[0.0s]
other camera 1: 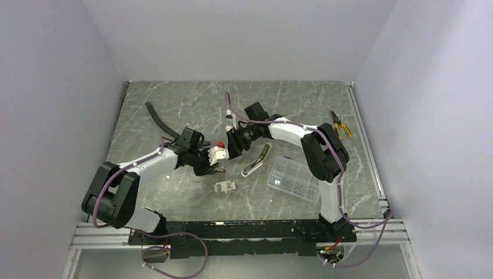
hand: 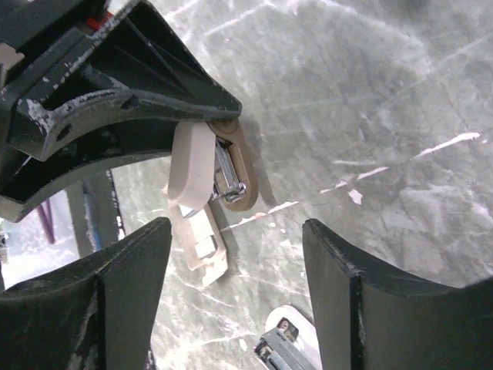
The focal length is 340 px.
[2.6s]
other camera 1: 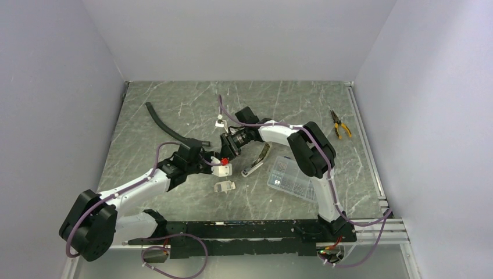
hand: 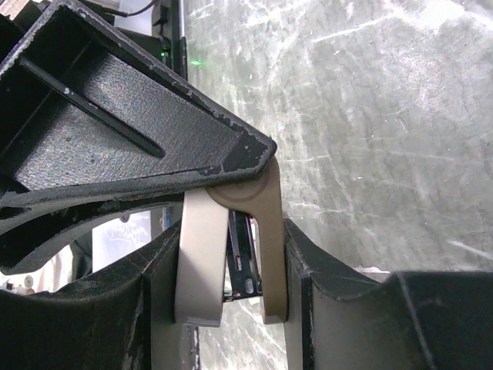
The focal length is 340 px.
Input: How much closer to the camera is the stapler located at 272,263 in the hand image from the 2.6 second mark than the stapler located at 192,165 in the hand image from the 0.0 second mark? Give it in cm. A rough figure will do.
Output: 7
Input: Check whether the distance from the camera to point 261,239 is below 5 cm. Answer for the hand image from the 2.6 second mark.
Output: no
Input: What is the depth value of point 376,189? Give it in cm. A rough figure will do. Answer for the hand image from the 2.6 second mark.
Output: 17
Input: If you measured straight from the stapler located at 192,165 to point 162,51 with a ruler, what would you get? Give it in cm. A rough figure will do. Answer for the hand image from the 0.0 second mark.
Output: 6
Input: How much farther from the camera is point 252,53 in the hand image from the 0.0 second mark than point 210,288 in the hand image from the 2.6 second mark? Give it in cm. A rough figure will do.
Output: 11
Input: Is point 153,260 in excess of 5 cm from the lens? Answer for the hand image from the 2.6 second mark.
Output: yes
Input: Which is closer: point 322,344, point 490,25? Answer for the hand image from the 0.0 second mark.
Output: point 322,344
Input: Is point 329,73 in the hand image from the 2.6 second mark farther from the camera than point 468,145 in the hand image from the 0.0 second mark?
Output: yes
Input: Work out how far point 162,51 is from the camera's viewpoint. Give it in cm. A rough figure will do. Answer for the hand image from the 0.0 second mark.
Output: 18
